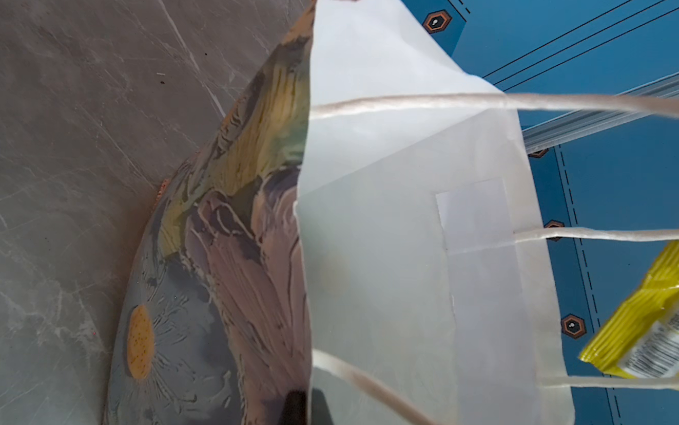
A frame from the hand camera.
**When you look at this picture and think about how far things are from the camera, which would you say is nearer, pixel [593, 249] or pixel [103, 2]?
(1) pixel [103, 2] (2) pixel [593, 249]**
(1)

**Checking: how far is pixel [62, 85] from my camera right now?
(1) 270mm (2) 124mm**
(1)

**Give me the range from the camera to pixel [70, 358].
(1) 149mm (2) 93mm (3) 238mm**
(3)

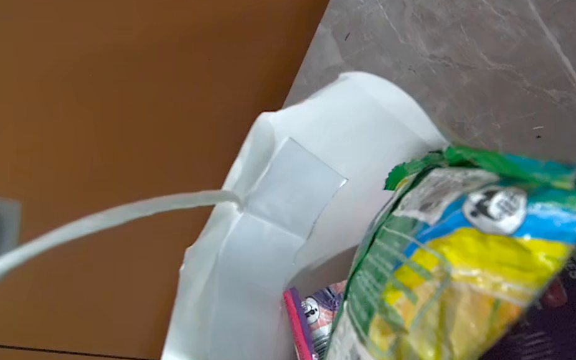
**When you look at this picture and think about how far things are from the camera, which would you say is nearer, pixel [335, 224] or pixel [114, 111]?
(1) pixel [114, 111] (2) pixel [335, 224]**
(2)

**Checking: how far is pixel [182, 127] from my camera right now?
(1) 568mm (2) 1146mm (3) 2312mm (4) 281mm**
(1)

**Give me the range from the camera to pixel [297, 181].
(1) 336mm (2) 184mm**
(2)

